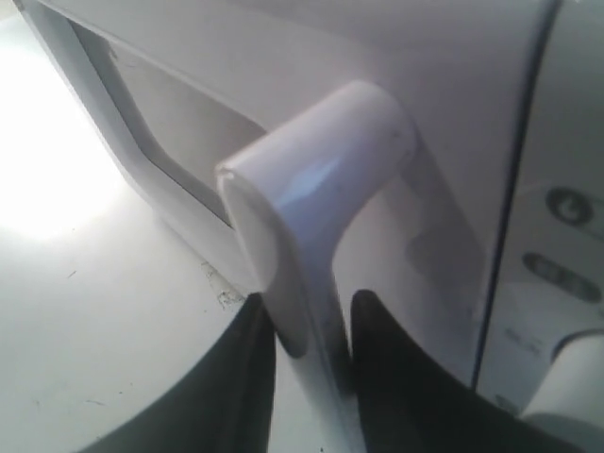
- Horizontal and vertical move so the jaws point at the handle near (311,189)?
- Jog 0.0 centimetres to the right and 4.8 centimetres up.
